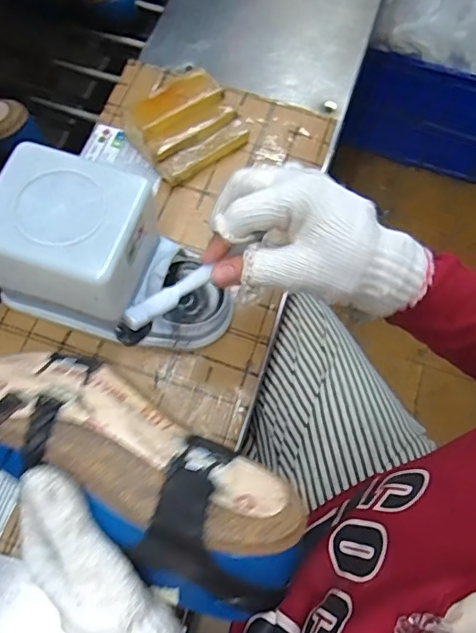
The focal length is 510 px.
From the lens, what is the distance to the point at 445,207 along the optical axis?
5.315ft

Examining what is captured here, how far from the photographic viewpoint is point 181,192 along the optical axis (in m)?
0.508

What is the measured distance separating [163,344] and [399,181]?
138.3 cm

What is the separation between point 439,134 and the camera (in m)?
1.508

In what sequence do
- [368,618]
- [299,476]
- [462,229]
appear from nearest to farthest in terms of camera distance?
[368,618]
[299,476]
[462,229]

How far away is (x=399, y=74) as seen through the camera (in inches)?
53.99

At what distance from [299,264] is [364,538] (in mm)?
163

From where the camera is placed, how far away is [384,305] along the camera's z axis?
0.340 meters

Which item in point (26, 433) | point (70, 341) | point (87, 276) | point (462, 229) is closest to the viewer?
point (26, 433)

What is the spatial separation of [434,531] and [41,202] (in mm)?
322

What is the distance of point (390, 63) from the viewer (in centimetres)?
135.1

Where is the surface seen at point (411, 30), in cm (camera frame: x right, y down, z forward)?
(40.0, -66.0, 128.9)

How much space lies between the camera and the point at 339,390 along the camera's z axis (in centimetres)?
52.9

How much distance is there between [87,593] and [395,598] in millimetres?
155

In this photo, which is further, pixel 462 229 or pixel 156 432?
pixel 462 229

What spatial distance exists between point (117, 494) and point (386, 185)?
1529 millimetres

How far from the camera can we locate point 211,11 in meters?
0.632

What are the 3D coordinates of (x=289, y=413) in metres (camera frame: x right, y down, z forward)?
(0.053, 0.102, 0.521)

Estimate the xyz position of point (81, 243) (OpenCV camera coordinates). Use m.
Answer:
(-0.109, -0.049, 0.354)

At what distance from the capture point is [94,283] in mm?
354

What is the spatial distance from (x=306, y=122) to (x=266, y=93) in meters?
0.061

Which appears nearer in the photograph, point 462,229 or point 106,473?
point 106,473

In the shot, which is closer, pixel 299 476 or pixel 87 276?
pixel 87 276
